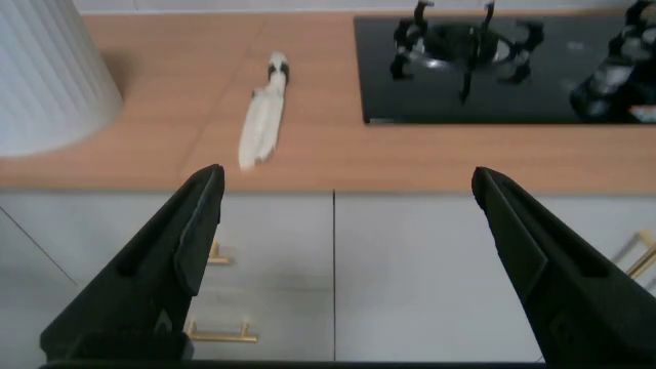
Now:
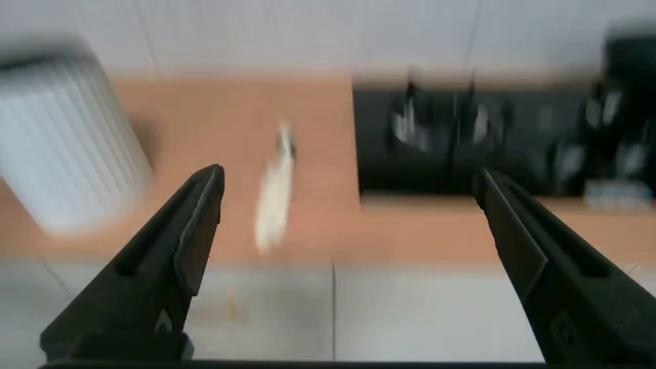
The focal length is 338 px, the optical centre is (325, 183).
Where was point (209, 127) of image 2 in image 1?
[191, 56]
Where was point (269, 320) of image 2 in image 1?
[262, 268]
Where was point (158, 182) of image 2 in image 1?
[129, 109]
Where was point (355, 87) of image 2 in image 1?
[357, 18]
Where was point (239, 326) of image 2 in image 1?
[229, 276]
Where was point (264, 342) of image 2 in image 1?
[259, 296]
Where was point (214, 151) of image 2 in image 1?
[195, 78]
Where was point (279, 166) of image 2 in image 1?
[270, 90]
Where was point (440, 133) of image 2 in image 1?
[455, 57]
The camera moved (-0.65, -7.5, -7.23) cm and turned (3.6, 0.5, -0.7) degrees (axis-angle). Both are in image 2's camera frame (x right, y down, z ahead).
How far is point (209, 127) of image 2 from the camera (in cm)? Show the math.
Match in image 1: (191, 56)
Lens distortion: small
With the camera's turn undone = (191, 56) rotated by (-3.6, -0.5, 0.7) degrees = (192, 78)
Disparity in y = 78 − 127 = -49 px
Pixels from centre = 78 − 183 = -105 px
Depth = (focal length × move down − pixels from centre × move ahead) / disparity = (338 × (-7.5) − (-105) × (-7.23)) / (-49) = (-2535 − 759.15) / (-49) = -3294.15 / (-49) = 67.2 cm
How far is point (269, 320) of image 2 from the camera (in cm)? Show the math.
Match in image 1: (262, 268)
Lens distortion: small
With the camera's turn undone = (262, 268) rotated by (-3.6, -0.5, 0.7) degrees = (257, 290)
Disparity in y = 290 − 320 = -30 px
Pixels from centre = 290 − 183 = 107 px
Depth = (focal length × move down − pixels from centre × move ahead) / disparity = (338 × (-7.5) − 107 × (-7.23)) / (-30) = (-2535 − (-773.61)) / (-30) = -1761.39 / (-30) = 58.7 cm
